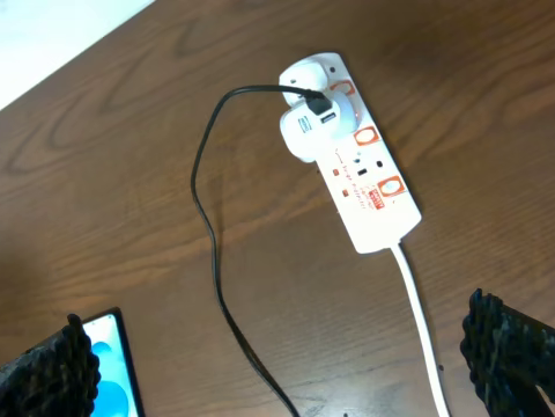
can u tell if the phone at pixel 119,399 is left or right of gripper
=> left
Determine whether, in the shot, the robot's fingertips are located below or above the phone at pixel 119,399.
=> above
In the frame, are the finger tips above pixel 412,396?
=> yes
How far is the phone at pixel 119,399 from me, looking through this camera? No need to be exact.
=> 437mm
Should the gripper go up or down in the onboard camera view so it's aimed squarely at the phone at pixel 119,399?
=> down
